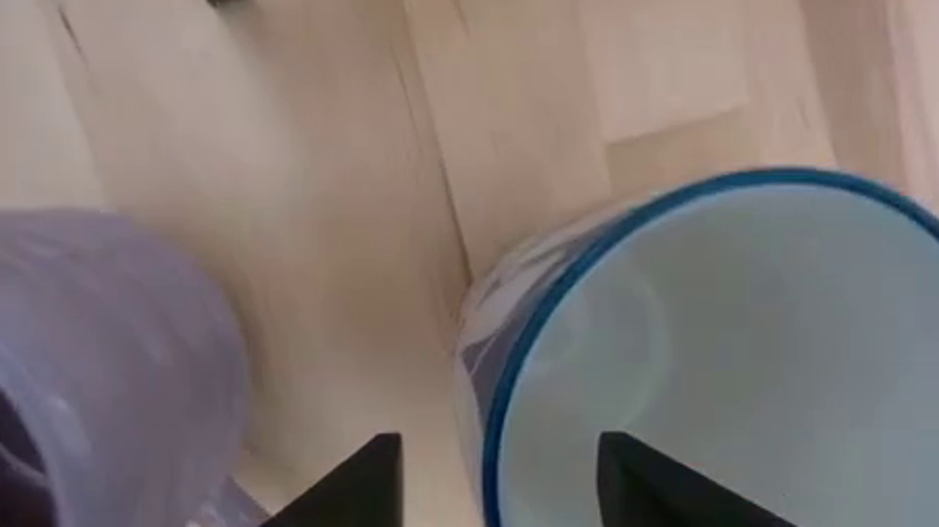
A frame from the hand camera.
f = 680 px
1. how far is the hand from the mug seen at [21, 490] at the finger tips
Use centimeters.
14.0 cm.
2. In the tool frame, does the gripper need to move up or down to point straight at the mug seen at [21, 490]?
Down.
